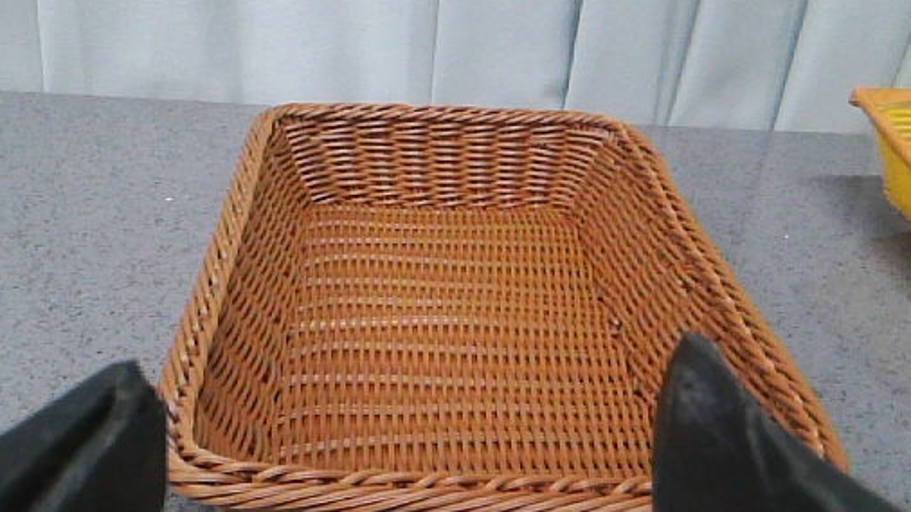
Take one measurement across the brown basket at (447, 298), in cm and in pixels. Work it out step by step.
Physical size ~ 24.2 cm
Opposite edges: (177, 336), (764, 324)
Apparent size = sqrt((764 - 177)**2 + (336 - 324)**2) = 587 px
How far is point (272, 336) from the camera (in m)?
0.416
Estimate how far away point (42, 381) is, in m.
0.413
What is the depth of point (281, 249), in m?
0.479
